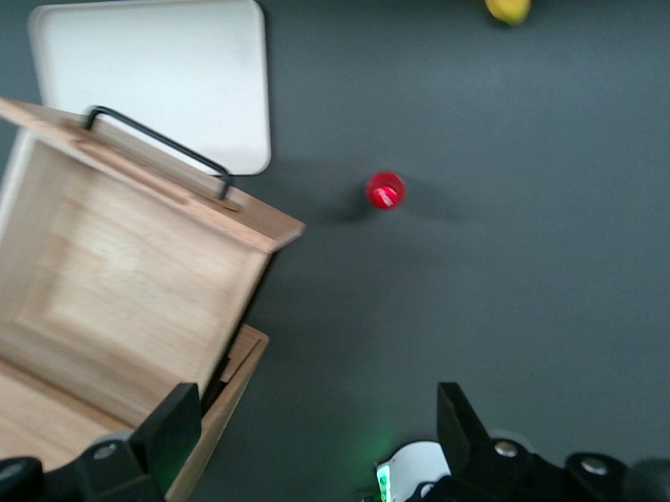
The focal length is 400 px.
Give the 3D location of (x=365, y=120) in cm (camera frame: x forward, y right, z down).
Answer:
(63.6, 4.1, -20.7)

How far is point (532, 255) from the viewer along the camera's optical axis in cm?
65.9

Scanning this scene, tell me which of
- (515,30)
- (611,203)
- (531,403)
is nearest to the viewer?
(515,30)

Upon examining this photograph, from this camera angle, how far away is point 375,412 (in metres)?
0.749

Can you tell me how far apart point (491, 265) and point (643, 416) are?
0.392 meters

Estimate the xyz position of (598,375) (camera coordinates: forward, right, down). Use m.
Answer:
(0.694, 0.449, 0.216)

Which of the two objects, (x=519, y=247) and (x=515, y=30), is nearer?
(x=515, y=30)

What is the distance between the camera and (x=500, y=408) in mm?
724

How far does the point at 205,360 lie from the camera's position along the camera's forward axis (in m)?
0.401

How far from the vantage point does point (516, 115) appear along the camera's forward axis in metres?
0.614

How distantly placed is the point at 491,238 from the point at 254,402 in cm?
52.5

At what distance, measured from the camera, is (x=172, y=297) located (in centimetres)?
42.6

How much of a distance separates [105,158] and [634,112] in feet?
2.299

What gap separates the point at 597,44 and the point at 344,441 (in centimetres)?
78.3

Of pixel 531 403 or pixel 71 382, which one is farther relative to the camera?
pixel 531 403

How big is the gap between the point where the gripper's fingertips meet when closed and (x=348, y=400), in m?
0.634

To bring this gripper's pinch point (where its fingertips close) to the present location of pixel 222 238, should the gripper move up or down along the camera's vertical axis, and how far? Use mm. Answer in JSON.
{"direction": "up", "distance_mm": 66}

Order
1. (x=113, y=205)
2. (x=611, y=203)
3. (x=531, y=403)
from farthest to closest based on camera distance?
(x=531, y=403)
(x=611, y=203)
(x=113, y=205)

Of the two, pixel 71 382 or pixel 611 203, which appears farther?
pixel 611 203

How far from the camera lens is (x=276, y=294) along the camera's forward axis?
2.345ft

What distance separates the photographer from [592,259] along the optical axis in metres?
0.651

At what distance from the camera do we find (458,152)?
2.080 feet

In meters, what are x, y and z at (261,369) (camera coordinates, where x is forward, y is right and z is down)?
(0.751, -0.146, 0.220)

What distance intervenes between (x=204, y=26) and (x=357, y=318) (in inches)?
21.12

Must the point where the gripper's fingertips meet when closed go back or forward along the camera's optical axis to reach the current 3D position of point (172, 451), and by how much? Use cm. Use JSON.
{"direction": "back", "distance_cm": 3.5}

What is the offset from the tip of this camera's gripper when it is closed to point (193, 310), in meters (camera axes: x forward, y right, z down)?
(0.271, -0.145, 0.009)

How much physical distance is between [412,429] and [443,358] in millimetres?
155
